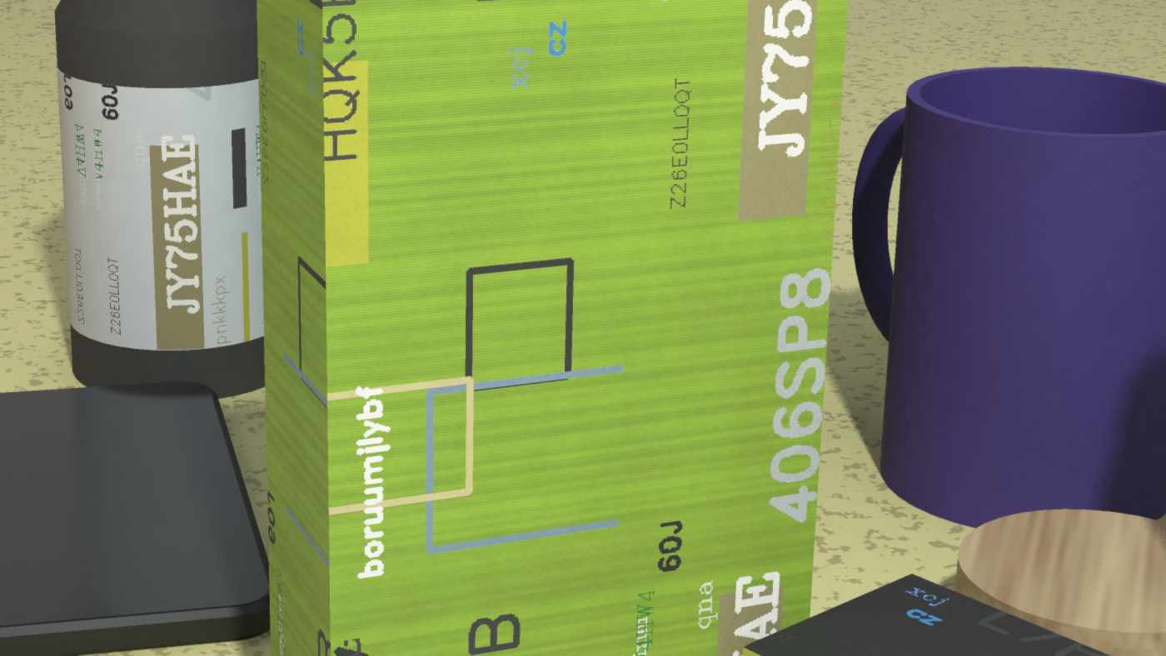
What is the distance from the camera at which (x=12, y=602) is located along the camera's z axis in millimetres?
485

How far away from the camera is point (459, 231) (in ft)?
1.230

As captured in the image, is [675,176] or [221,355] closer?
[675,176]

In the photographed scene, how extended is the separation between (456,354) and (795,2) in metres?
0.082

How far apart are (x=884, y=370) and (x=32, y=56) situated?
0.517 meters

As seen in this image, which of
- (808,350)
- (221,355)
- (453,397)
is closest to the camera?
(453,397)

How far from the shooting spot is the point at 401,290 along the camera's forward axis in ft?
1.227

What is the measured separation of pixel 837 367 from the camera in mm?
663

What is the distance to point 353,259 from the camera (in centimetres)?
36.9

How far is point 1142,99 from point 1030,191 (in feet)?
0.229

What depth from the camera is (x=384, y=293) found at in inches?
14.68

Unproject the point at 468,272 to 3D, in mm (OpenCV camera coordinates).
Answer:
(-19, -9, 378)

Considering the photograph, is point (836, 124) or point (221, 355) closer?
point (836, 124)

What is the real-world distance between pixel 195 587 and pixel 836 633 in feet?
0.492

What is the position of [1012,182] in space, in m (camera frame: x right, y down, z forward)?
(0.099, -0.033, 0.526)

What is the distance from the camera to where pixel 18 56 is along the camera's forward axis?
3.382ft

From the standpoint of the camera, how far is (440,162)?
37.0 cm

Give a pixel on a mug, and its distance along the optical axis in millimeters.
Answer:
[1020, 291], 533 millimeters
